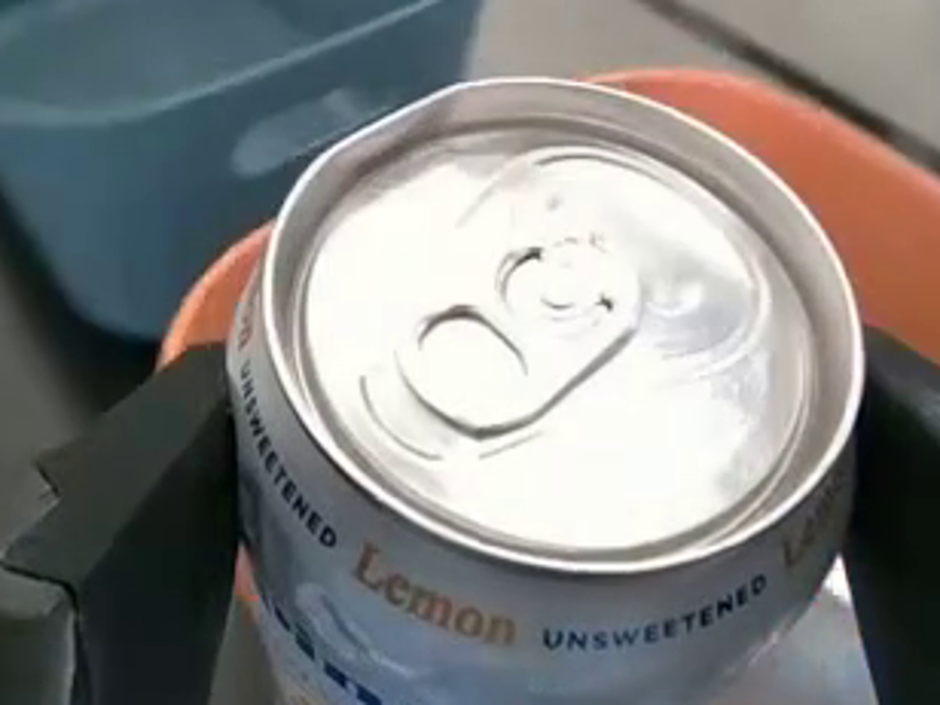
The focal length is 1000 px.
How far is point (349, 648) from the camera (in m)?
0.090
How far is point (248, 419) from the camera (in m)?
0.091
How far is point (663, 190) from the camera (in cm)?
10.1
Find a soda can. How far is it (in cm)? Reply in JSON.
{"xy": [550, 416], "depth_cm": 8.7}
